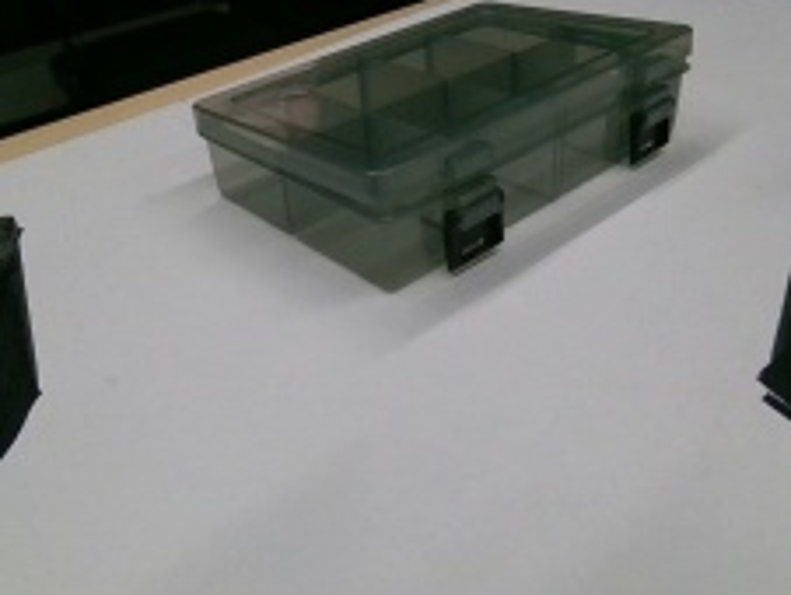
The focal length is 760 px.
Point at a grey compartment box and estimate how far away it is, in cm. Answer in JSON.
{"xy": [330, 169], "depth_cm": 27.6}
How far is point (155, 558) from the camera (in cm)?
19.2
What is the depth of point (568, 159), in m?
0.32
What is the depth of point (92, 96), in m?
1.23
